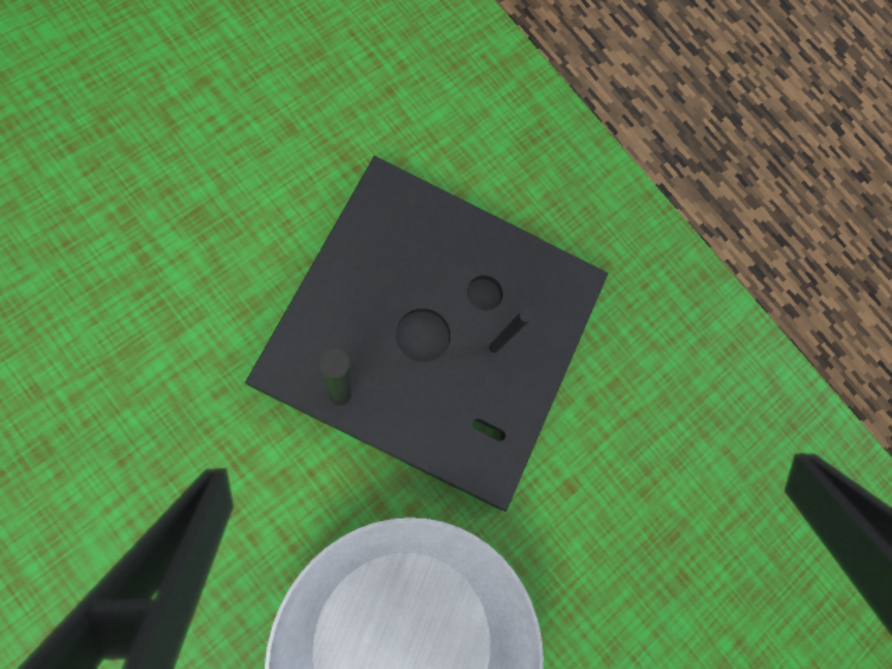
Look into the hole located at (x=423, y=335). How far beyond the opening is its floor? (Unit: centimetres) 0.5
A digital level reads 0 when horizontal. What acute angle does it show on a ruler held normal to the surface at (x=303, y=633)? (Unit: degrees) 42
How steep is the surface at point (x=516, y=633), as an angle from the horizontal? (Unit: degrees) 58
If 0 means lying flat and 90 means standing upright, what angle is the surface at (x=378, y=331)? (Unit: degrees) 0
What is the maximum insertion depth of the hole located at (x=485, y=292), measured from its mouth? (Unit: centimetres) 0.5
